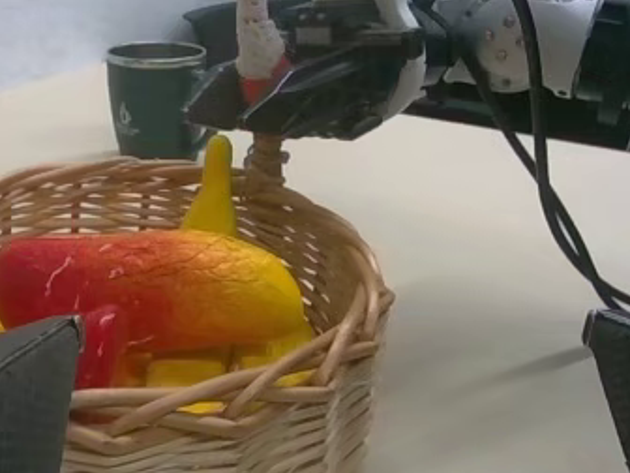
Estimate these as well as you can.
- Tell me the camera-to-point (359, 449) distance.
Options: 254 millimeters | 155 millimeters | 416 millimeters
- 254 millimeters
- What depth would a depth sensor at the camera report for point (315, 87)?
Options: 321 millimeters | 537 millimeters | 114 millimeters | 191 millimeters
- 321 millimeters
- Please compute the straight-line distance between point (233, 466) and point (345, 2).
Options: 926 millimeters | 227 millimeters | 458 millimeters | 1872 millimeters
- 227 millimeters
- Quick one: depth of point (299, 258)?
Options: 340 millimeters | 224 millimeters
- 340 millimeters
